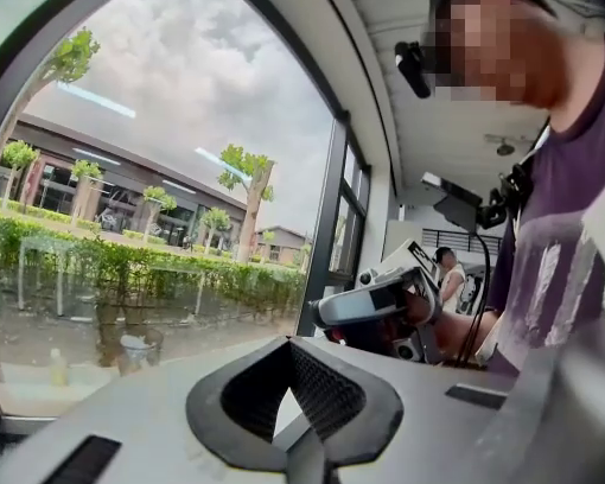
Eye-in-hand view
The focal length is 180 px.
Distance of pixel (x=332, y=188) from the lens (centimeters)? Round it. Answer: 121 centimeters
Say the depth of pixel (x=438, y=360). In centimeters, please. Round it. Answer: 16 centimeters
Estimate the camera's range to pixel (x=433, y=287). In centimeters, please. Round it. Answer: 18 centimeters
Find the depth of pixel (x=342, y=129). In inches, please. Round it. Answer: 50 inches
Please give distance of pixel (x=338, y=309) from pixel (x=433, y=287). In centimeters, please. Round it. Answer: 12 centimeters
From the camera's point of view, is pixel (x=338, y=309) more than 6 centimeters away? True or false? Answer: true
